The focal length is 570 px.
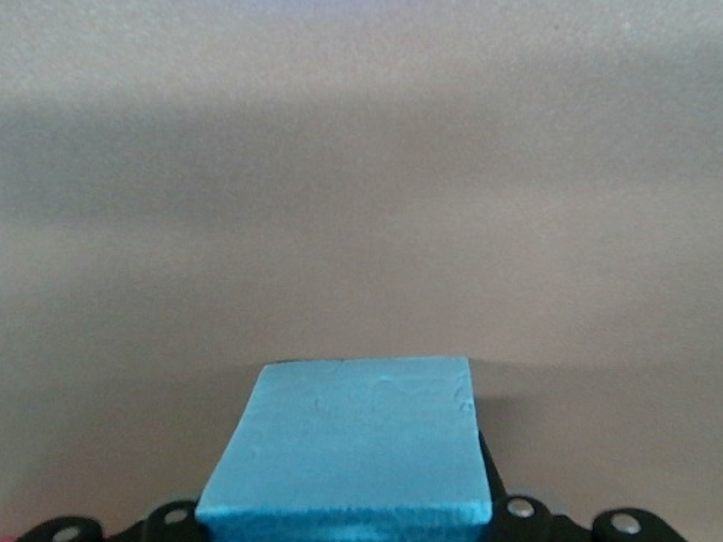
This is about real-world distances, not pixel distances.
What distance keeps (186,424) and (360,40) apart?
0.411 feet

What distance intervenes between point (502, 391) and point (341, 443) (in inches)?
2.25

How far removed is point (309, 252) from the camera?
0.507 feet

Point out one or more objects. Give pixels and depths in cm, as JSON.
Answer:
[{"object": "light blue block", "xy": [349, 457], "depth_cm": 12.5}]

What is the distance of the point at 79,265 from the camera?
0.164m

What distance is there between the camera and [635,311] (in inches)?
5.90

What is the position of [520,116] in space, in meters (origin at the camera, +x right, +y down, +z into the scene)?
(0.039, -0.038, 0.134)

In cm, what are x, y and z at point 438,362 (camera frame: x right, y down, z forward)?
(2.2, 2.6, 16.1)

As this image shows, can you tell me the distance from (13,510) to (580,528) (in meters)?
0.186

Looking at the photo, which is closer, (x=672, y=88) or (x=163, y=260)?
(x=672, y=88)

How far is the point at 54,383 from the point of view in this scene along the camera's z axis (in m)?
0.181

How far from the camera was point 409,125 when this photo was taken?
13.8cm

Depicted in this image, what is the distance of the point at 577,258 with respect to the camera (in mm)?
146

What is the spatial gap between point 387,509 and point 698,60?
0.120 metres

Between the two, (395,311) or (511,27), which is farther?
(395,311)

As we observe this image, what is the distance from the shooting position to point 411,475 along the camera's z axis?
0.117 m

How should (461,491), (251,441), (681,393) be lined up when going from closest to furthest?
(461,491) < (251,441) < (681,393)

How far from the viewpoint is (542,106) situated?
13.2cm
